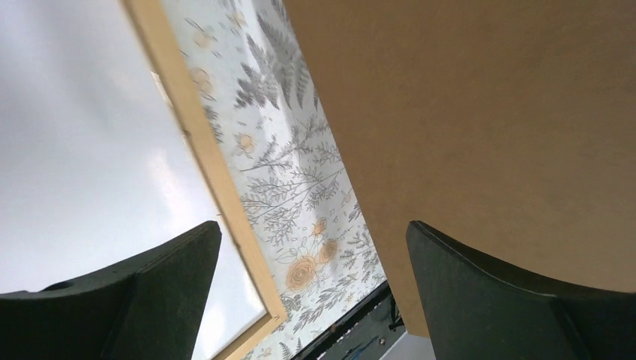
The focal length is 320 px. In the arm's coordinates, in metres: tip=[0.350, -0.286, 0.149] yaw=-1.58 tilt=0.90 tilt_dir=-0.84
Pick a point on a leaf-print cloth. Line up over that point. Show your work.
Leaf-print cloth: pixel (253, 82)
Spot straight below the gripper: (199, 168)
Error right in the picture ≈ 0.050 m
Error up in the picture ≈ 0.060 m
Picture right, in the arm's axes = (cos(yaw), sin(yaw)) = (cos(-1.58), sin(-1.58)) = (-0.009, -1.000)
Picture up, in the arm's axes = (-sin(yaw), cos(yaw)) = (1.000, -0.009)
Move = error right × picture right + error up × picture up = 0.050 × (-0.009, -1.000) + 0.060 × (1.000, -0.009) = (0.060, -0.051) m
New position = tip + move = (0.350, -0.286) + (0.060, -0.051) = (0.410, -0.337) m
Length of the move = √(0.060² + (-0.051)²) = 0.079 m
Lined up to begin with (within 0.02 m)? 0.079 ≥ 0.02, so no
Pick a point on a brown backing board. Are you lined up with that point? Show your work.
Brown backing board: pixel (478, 90)
Spot straight below the gripper: (199, 168)
Error right in the picture ≈ 0.104 m
Error up in the picture ≈ 0.058 m
Picture right, in the arm's axes = (cos(yaw), sin(yaw)) = (cos(-1.58), sin(-1.58)) = (-0.009, -1.000)
Picture up, in the arm's axes = (-sin(yaw), cos(yaw)) = (1.000, -0.009)
Move = error right × picture right + error up × picture up = 0.104 × (-0.009, -1.000) + 0.058 × (1.000, -0.009) = (0.057, -0.105) m
New position = tip + move = (0.350, -0.286) + (0.057, -0.105) = (0.407, -0.391) m
Length of the move = √(0.057² + (-0.105)²) = 0.119 m
Lined up (within 0.02 m)? 0.119 ≥ 0.02, so no
